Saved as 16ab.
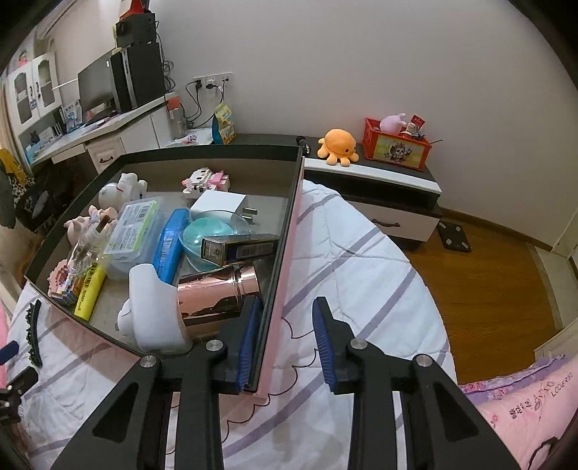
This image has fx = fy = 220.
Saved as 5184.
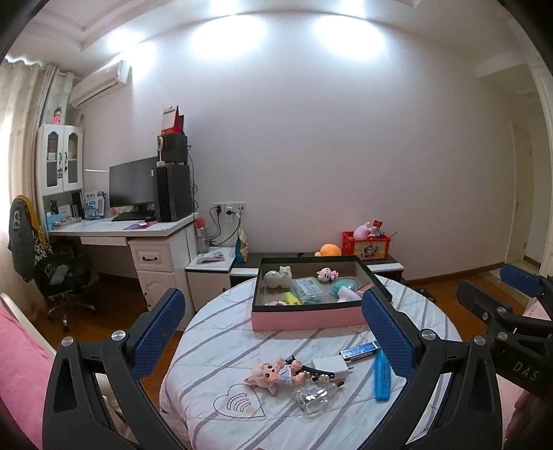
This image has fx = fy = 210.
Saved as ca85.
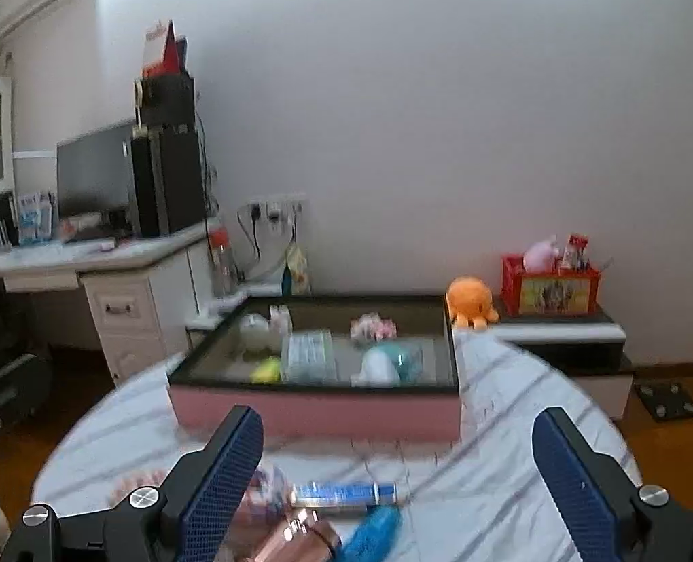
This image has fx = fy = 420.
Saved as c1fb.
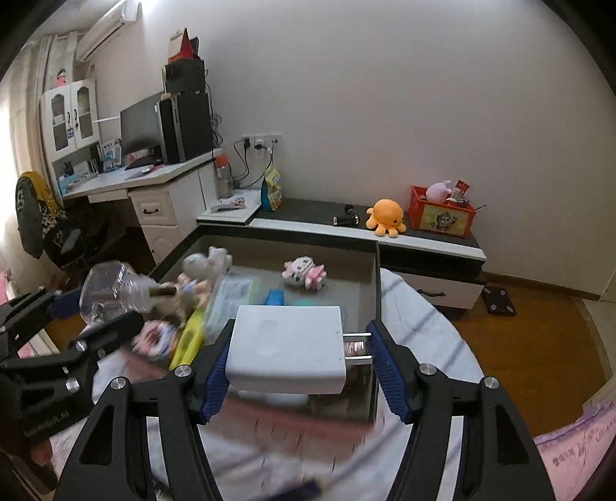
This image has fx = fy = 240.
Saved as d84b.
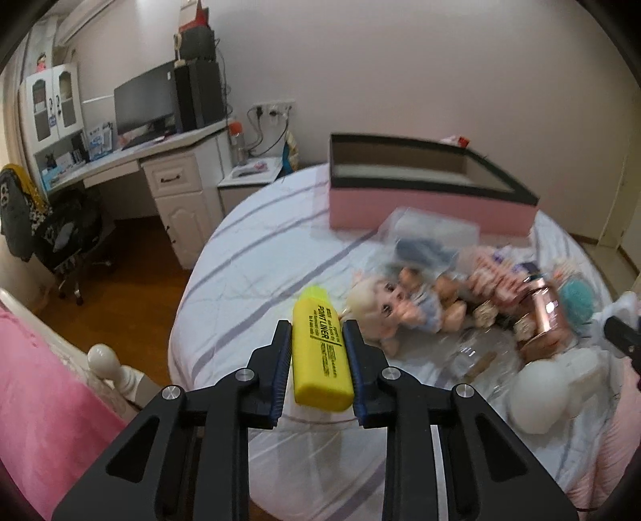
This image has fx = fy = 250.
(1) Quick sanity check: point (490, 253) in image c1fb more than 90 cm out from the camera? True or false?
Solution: true
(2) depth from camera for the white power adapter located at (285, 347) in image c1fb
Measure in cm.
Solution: around 9.5 cm
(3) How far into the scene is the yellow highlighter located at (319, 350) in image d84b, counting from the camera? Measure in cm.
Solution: around 8.6 cm
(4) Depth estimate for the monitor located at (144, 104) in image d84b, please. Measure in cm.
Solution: around 98.2 cm
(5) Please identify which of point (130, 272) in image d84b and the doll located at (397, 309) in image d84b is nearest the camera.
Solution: the doll located at (397, 309) in image d84b
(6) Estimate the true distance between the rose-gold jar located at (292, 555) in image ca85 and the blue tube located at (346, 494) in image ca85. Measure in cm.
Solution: around 8.3 cm
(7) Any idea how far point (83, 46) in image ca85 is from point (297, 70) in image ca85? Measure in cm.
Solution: around 120.5 cm
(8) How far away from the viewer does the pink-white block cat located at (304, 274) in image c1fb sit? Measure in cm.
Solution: around 30.5 cm
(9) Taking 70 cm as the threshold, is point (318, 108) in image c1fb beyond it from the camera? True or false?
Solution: true
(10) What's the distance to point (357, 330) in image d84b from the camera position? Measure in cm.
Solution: around 10.3 cm
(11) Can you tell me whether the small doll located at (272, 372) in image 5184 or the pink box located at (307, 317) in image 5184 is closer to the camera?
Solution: the small doll
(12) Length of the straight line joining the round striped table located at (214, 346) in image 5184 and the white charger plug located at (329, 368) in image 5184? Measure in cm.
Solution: around 19.7 cm
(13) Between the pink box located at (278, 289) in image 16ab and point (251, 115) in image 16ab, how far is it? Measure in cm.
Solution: around 124.4 cm
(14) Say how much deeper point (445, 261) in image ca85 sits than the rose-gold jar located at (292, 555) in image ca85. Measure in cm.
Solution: around 133.3 cm
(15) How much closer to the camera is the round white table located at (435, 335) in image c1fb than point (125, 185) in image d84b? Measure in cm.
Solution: 130.3 cm
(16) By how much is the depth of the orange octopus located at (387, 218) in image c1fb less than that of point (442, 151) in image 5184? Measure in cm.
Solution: 39.3 cm
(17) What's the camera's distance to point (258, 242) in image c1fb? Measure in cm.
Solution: around 34.7 cm
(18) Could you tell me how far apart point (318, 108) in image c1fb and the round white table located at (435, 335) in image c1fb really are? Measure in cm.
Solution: around 118.3 cm
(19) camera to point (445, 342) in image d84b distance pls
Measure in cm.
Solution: around 14.4 cm
